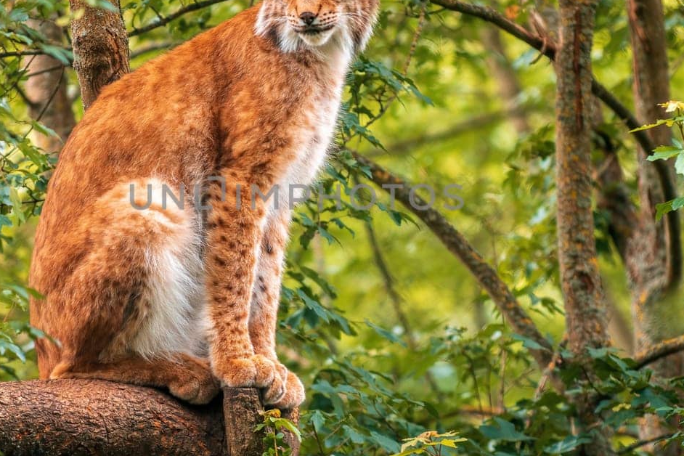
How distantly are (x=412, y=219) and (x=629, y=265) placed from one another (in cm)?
352

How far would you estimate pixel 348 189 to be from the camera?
11588 mm

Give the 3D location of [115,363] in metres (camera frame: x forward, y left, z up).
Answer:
(8.72, 0.98, -0.58)

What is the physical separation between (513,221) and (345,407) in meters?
8.88

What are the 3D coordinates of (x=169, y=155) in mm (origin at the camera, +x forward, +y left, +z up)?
(9316, 793, 332)

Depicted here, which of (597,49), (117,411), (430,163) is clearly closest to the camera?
(117,411)

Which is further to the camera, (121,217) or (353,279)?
(353,279)

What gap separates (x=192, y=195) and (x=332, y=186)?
2160 millimetres

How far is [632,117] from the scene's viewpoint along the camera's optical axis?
1333 centimetres

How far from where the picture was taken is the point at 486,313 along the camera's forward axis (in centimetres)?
2424

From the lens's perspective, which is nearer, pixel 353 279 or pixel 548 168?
pixel 548 168

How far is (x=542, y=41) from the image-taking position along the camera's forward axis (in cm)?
1256

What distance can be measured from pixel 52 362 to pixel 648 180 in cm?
617

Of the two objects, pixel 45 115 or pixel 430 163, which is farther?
pixel 430 163

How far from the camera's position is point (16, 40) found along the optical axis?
7.81m

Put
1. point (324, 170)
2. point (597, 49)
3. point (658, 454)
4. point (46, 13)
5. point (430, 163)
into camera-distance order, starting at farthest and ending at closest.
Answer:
point (430, 163) > point (597, 49) > point (658, 454) > point (324, 170) > point (46, 13)

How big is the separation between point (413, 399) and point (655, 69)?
4.30 meters

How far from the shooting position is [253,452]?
7.69 metres

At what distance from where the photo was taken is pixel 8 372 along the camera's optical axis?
1063 cm

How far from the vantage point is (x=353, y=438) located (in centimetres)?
897

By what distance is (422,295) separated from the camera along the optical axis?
1110 inches

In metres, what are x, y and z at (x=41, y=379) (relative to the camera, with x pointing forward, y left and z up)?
(8.54, 1.27, -0.64)

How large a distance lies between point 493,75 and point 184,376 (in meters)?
20.3
